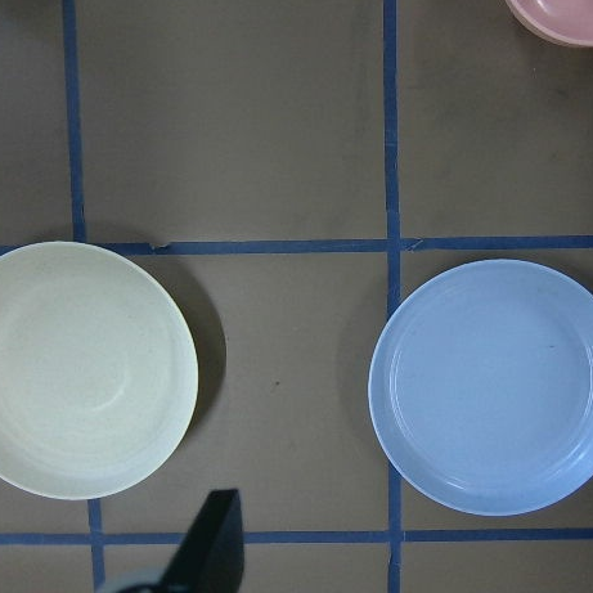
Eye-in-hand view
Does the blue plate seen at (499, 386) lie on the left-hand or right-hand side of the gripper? Easy: right.
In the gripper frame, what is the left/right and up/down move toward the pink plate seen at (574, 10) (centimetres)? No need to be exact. It's 14 centimetres right and 23 centimetres up in the gripper's frame.
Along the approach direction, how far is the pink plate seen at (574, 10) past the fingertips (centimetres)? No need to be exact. Approximately 31 centimetres.
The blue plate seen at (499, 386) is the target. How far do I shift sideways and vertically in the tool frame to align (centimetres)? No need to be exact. To line the gripper up with the blue plate seen at (499, 386) in its own frame, it should move 9 centimetres right and 6 centimetres down.
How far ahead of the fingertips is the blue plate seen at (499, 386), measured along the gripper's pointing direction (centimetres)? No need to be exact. Still 31 centimetres.
